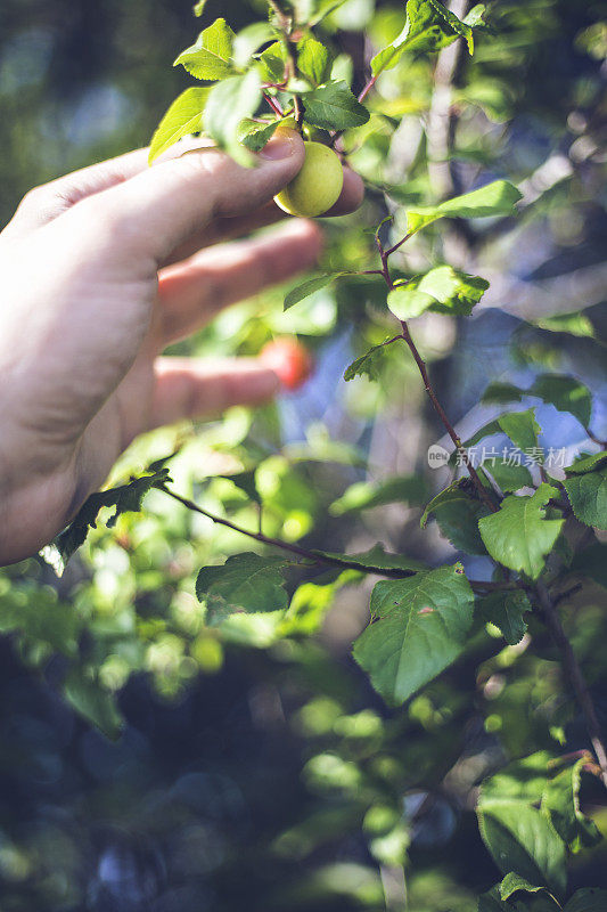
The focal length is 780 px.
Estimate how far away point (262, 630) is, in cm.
38.9
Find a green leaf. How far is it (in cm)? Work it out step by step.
Pixel: (415, 630)
Edge pixels: (375, 687), (460, 564)
Span in the image = sqrt((460 - 375)^2 + (687 - 564)^2) = 150 px
Actual span ≈ 4.5 cm
Depth = focal length * actual span / span in the image = 780 * 4.5 / 150 = 23.4 cm
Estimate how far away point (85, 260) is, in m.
0.283
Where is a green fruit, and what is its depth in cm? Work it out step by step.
Pixel: (313, 184)
Edge pixels: (295, 214), (333, 151)
Span in the image = sqrt((333 - 295)^2 + (214 - 151)^2) = 74 px
Actual span ≈ 2.7 cm
Depth = focal length * actual span / span in the image = 780 * 2.7 / 74 = 28.5 cm
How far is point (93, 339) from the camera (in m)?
0.291
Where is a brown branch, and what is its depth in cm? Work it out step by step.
Pixel: (316, 554)
Edge pixels: (158, 489), (514, 588)
Span in the image = sqrt((514 - 158)^2 + (588 - 489)^2) = 370 px
Actual span ≈ 13.0 cm
Depth = focal length * actual span / span in the image = 780 * 13.0 / 370 = 27.4 cm
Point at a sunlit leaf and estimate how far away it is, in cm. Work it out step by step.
Pixel: (522, 531)
Edge pixels: (507, 566), (543, 483)
Span in the image = sqrt((543 - 507)^2 + (566 - 483)^2) = 90 px
Actual span ≈ 2.7 cm
Depth = focal length * actual span / span in the image = 780 * 2.7 / 90 = 23.4 cm
